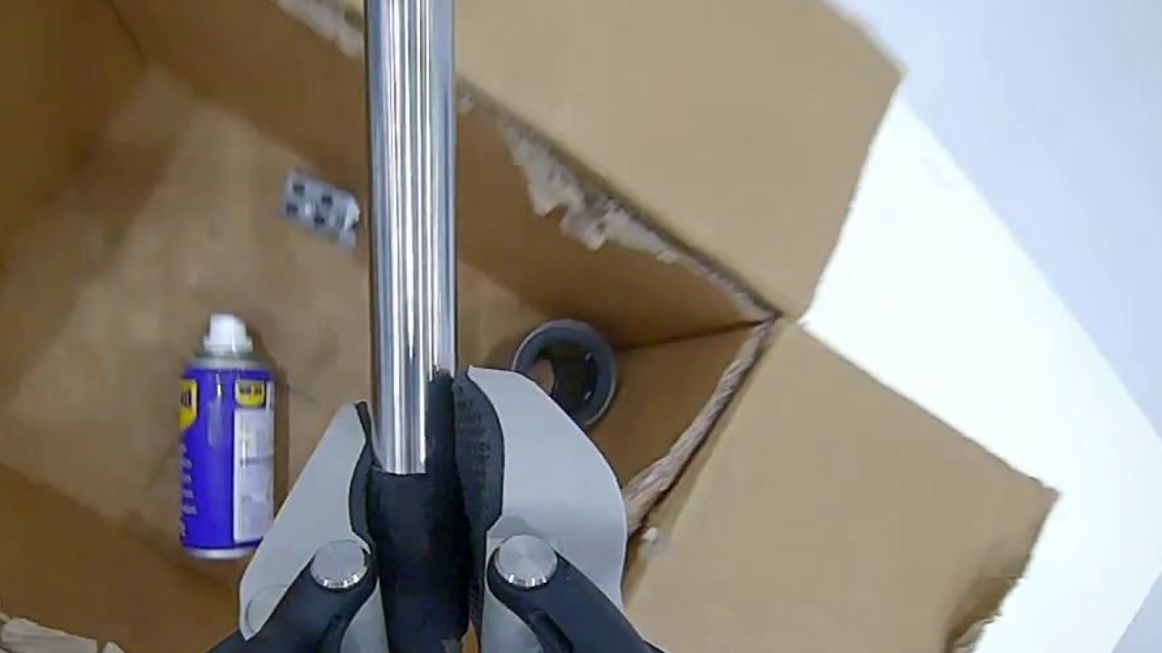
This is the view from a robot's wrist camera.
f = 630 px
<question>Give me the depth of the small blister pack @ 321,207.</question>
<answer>32.9cm.</answer>
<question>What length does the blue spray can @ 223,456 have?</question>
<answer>Looks like 11.7cm.</answer>
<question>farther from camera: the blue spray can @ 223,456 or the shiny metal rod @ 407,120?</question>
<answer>The more distant is the blue spray can.</answer>
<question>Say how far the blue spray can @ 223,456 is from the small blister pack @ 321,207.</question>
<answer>Straight line: 13.6cm.</answer>
